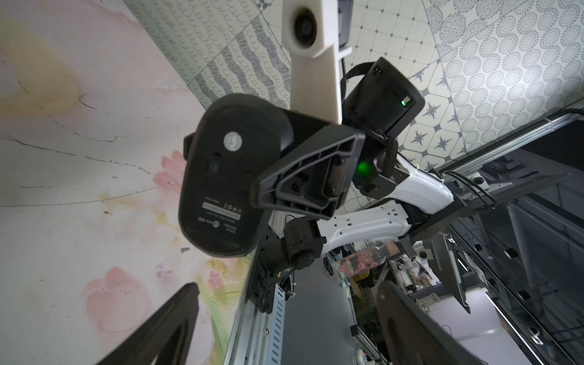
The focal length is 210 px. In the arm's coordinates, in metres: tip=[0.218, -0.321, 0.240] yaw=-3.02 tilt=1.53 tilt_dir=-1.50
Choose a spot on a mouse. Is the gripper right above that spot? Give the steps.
Mouse: at (221, 176)
Where the gripper would land: below the picture
Gap right in the picture ≈ -0.048 m
Gap up in the picture ≈ 0.049 m
Picture right, in the arm's axes = (cos(yaw), sin(yaw)) = (cos(-3.02), sin(-3.02)) = (-0.993, -0.121)
Picture up, in the arm's axes = (-sin(yaw), cos(yaw)) = (0.121, -0.993)
Move = gap right * picture right + gap up * picture up = -0.048 * (-0.993, -0.121) + 0.049 * (0.121, -0.993) = (0.054, -0.043) m
Goal = tip + move = (0.218, -0.321) + (0.054, -0.043) = (0.272, -0.364) m
Distance to move = sqrt(0.054^2 + (-0.043)^2) = 0.069 m
Lined up (within 0.02 m)? 0.069 >= 0.02, so no
